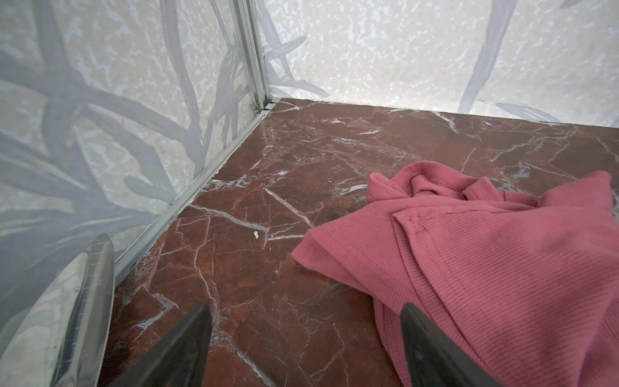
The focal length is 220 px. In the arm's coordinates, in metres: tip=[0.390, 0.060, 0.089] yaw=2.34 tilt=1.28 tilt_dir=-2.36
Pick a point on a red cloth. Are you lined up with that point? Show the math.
Red cloth: at (504, 262)
Going straight down, the gripper lands at: (314, 363)
Offset right in the picture ≈ 0.112 m
Offset up in the picture ≈ 0.029 m
Picture right, in the arm's axes = (cos(yaw), sin(yaw)) = (cos(2.34), sin(2.34)) = (-0.696, 0.718)
Picture up, in the arm's axes = (-sin(yaw), cos(yaw)) = (-0.718, -0.696)
Move = offset right × picture right + offset up × picture up = 0.112 × (-0.696, 0.718) + 0.029 × (-0.718, -0.696) = (-0.099, 0.060) m
New position = tip + move = (0.390, 0.060) + (-0.099, 0.060) = (0.291, 0.120) m
Length of the move = √((-0.099)² + 0.060²) = 0.116 m
Lined up (within 0.02 m)? 0.116 ≥ 0.02, so no
